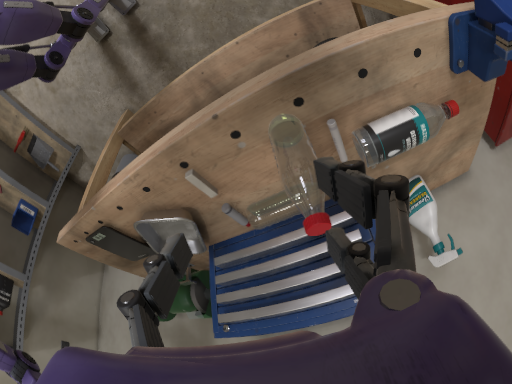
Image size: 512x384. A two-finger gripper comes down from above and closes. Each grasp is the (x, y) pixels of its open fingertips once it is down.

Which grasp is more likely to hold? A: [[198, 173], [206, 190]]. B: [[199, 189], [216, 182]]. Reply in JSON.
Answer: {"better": "B", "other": "too_narrow"}

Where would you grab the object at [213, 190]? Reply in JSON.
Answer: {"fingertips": [[192, 187], [213, 176]]}

